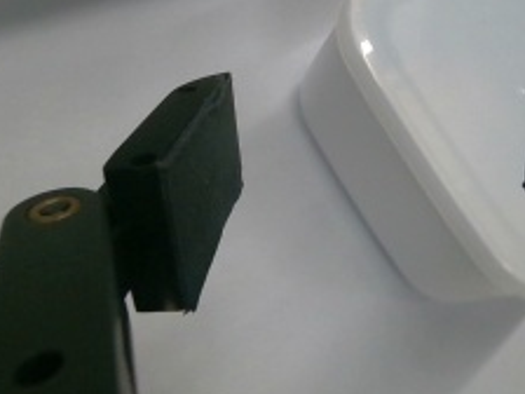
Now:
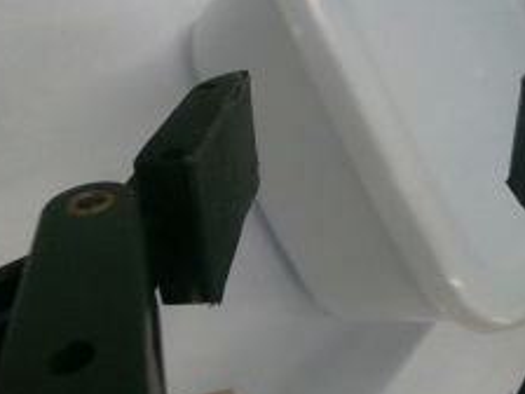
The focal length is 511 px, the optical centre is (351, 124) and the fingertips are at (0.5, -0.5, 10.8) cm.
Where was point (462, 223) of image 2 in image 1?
[510, 216]
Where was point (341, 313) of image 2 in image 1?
[436, 296]
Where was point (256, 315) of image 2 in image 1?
[365, 302]
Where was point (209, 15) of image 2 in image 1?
[310, 75]
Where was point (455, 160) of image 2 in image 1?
[501, 165]
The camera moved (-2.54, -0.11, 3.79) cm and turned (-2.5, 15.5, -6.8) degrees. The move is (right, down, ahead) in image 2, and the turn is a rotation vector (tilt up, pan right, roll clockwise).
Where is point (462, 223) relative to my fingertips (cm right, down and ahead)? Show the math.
In image 1: (510, 216)
Lens distortion: small
With the camera's turn undone = (510, 216) rotated by (2.5, -15.5, 6.8) degrees = (357, 199)
Shift in x = 357 − 462 = -105 px
Pixels from centre = 357 − 351 = 6 px
Depth = (focal length × move right − pixels from centre × move ahead) ÷ shift = (511 × (-2.54) − 6 × 3.79) ÷ (-105) = (-1297.94 − 22.74) ÷ (-105) = -1320.68 ÷ (-105) = 12.6 cm
Right of the camera = (x − centre x) × depth ÷ focal length = (462 − 351) × 12.6 ÷ 511 = 2.7 cm
Down from the camera = (y − centre y) × depth ÷ focal length = (223 − 124) × 12.6 ÷ 511 = 2.4 cm
Offset = (right, down, depth) − fingertips = (2.7, 2.4, 12.6) − (0.5, -0.5, 10.8) = (2.2, 2.9, 1.8) cm
Between the fingers? no
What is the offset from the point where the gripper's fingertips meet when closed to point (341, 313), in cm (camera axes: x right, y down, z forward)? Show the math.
In image 1: (436, 296)
Lens distortion: small
With the camera's turn undone = (436, 296) rotated by (2.5, -15.5, 6.8) degrees = (278, 272)
Shift in x = 278 − 341 = -63 px
Pixels from centre = 278 − 351 = -73 px
Depth = (focal length × move right − pixels from centre × move ahead) ÷ shift = (511 × (-2.54) − (-73) × 3.79) ÷ (-63) = (-1297.94 − (-276.67)) ÷ (-63) = -1021.27 ÷ (-63) = 16.2 cm
Right of the camera = (x − centre x) × depth ÷ focal length = (341 − 351) × 16.2 ÷ 511 = -0.3 cm
Down from the camera = (y − centre y) × depth ÷ focal length = (313 − 124) × 16.2 ÷ 511 = 6.0 cm
Offset = (right, down, depth) − fingertips = (-0.3, 6.0, 16.2) − (0.5, -0.5, 10.8) = (-0.8, 6.5, 5.4) cm
Between the fingers? no
